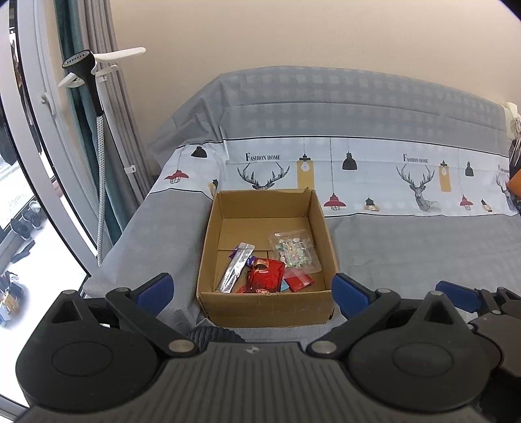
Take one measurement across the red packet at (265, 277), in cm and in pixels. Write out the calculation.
Physical span ≈ 8.2 cm
Endpoints: (248, 273), (281, 281)
Span in the image = √((281 − 248)² + (281 − 273)²) = 34 px
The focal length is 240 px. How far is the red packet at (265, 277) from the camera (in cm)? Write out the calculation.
Depth = focal length × physical span / span in the image = 240 × 8.2 / 34 = 57.9 cm
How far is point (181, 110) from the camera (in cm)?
86.0
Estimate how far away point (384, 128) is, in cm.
78.9
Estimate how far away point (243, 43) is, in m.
0.80
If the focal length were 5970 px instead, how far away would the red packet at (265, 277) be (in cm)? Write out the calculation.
Depth = focal length × physical span / span in the image = 5970 × 8.2 / 34 = 1439.8 cm
